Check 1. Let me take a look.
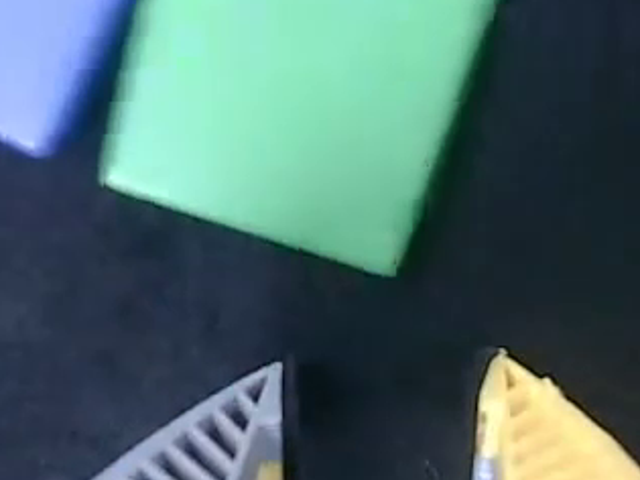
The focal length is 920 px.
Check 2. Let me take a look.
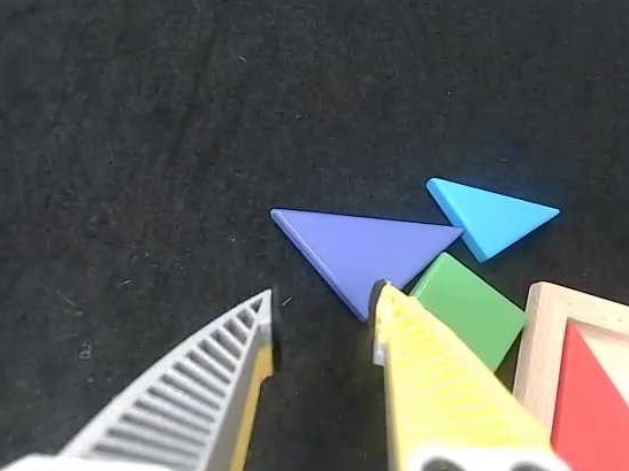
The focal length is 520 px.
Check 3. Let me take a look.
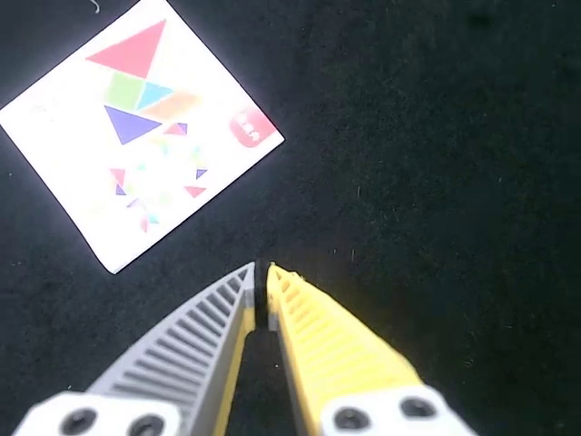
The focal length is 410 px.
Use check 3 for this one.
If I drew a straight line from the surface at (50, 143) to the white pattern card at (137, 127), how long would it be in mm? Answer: ~42 mm.
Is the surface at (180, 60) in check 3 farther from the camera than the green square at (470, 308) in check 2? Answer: Yes.
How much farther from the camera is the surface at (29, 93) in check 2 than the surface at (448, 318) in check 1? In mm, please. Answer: 66 mm.
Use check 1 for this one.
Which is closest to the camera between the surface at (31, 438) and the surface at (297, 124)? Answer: The surface at (297, 124).
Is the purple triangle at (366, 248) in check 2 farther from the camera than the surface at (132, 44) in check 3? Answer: No.
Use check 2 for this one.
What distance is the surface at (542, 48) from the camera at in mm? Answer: ~213 mm.
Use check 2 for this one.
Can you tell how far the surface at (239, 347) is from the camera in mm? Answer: ~112 mm.
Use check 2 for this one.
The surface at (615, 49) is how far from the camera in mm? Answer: ~217 mm.
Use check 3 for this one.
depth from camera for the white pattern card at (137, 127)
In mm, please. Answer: ~195 mm.
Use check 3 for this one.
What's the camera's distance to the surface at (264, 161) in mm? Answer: ~192 mm.
